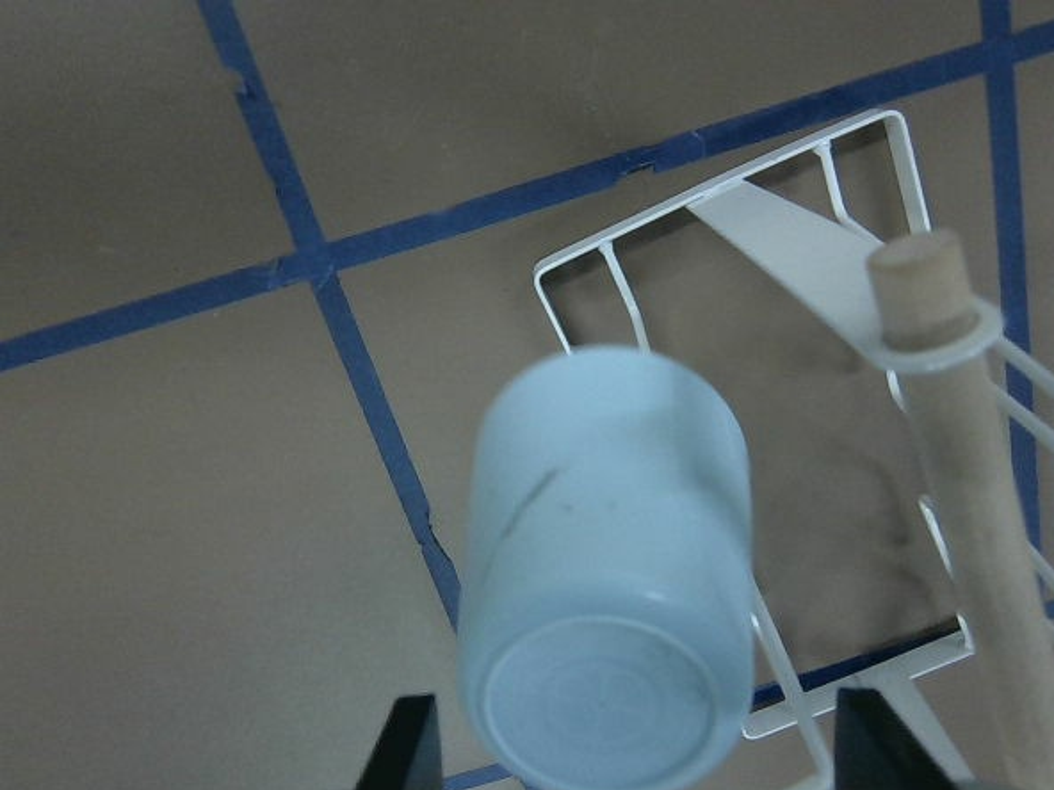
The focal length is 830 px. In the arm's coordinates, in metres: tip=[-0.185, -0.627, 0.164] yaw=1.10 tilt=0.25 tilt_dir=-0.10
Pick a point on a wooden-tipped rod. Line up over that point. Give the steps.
Wooden-tipped rod: at (917, 301)
Spot straight below the gripper: (631, 712)
Offset right in the picture ≈ 0.039 m
Offset up in the picture ≈ 0.085 m
Picture right, in the arm's axes = (cos(yaw), sin(yaw)) = (cos(1.10), sin(1.10)) = (0.454, 0.891)
Picture up, in the arm's axes = (-sin(yaw), cos(yaw)) = (-0.891, 0.454)
Move = offset right × picture right + offset up × picture up = 0.039 × (0.454, 0.891) + 0.085 × (-0.891, 0.454) = (-0.058, 0.073) m
Target = tip + move = (-0.185, -0.627) + (-0.058, 0.073) = (-0.243, -0.554) m
Length of the move = √((-0.058)² + 0.073²) = 0.093 m
Already lined up (within 0.02 m)? 0.093 ≥ 0.02, so no
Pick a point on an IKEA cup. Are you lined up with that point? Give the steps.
IKEA cup: at (606, 532)
Spot straight below the gripper: (631, 712)
Offset right in the picture ≈ -0.003 m
Offset up in the picture ≈ 0.034 m
Picture right, in the arm's axes = (cos(yaw), sin(yaw)) = (cos(1.10), sin(1.10)) = (0.454, 0.891)
Picture up, in the arm's axes = (-sin(yaw), cos(yaw)) = (-0.891, 0.454)
Move = offset right × picture right + offset up × picture up = -0.003 × (0.454, 0.891) + 0.034 × (-0.891, 0.454) = (-0.032, 0.013) m
Target = tip + move = (-0.185, -0.627) + (-0.032, 0.013) = (-0.217, -0.614) m
Length of the move = √((-0.032)² + 0.013²) = 0.035 m
Lined up (within 0.02 m)? 0.035 ≥ 0.02, so no
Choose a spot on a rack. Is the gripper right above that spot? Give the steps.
Rack: at (803, 260)
Spot straight below the gripper: (631, 712)
Offset right in the picture ≈ 0.044 m
Offset up in the picture ≈ 0.082 m
Picture right, in the arm's axes = (cos(yaw), sin(yaw)) = (cos(1.10), sin(1.10)) = (0.454, 0.891)
Picture up, in the arm's axes = (-sin(yaw), cos(yaw)) = (-0.891, 0.454)
Move = offset right × picture right + offset up × picture up = 0.044 × (0.454, 0.891) + 0.082 × (-0.891, 0.454) = (-0.053, 0.076) m
Target = tip + move = (-0.185, -0.627) + (-0.053, 0.076) = (-0.238, -0.551) m
Length of the move = √((-0.053)² + 0.076²) = 0.093 m
Lined up (within 0.02 m)? 0.093 ≥ 0.02, so no
